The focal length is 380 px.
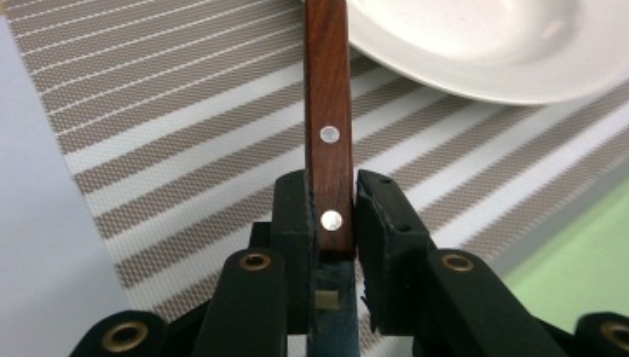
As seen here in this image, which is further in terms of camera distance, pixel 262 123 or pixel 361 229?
pixel 262 123

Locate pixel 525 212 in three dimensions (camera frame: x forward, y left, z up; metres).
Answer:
(0.187, -0.103, -0.017)

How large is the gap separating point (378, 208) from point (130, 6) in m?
0.196

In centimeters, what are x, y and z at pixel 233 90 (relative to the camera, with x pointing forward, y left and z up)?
(19.0, 4.2, 4.5)

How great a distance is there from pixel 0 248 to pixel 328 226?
137mm

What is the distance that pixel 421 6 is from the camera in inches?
9.09

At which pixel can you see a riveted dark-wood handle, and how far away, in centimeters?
[328, 136], 9.8 centimeters

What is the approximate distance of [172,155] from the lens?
17.0 centimetres

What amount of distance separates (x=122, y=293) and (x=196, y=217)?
41mm

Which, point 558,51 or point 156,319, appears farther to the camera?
point 558,51

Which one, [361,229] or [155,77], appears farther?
[155,77]

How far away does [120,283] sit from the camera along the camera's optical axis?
144 millimetres

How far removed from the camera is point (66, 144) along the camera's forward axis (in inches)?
6.45

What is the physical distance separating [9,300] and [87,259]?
2.9cm

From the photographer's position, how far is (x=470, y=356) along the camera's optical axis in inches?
2.14

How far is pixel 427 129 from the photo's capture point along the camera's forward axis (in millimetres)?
199

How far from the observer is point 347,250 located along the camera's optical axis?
0.092 metres

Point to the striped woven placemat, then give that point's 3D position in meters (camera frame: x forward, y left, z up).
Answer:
(148,127), at (0.174, 0.078, 0.024)

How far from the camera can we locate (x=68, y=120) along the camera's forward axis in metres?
0.169
